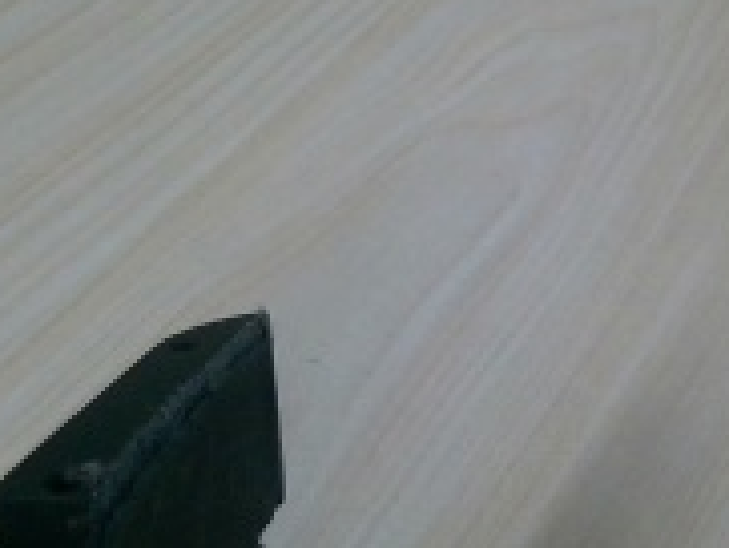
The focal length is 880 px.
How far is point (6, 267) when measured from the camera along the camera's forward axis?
0.670 ft

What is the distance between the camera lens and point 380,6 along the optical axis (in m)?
0.237

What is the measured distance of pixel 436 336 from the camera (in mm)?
186

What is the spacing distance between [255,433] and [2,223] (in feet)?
0.456

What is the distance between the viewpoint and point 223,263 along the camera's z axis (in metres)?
0.200

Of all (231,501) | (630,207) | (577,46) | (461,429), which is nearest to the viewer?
(231,501)

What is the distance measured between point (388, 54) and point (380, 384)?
0.300ft

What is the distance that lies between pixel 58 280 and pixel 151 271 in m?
0.019

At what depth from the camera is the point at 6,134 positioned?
0.734 ft

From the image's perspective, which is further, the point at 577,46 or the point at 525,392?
the point at 577,46

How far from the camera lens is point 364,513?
0.168 metres

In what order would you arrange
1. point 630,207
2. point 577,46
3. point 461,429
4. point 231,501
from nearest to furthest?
point 231,501 < point 461,429 < point 630,207 < point 577,46

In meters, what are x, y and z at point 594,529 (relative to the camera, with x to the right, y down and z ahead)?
(0.044, 0.049, 0.161)

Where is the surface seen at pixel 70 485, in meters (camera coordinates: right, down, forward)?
(-0.021, 0.016, 0.070)

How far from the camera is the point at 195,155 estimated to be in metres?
0.216

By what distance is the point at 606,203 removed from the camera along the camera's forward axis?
199mm

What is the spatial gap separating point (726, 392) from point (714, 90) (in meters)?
0.084

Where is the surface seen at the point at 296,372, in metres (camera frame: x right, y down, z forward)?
(-0.013, 0.020, 0.185)

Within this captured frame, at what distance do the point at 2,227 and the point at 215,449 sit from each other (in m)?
0.144

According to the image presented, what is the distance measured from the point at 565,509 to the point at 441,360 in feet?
0.132

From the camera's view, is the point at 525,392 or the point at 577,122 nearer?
the point at 525,392

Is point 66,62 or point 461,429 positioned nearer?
point 461,429

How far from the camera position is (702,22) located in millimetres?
226
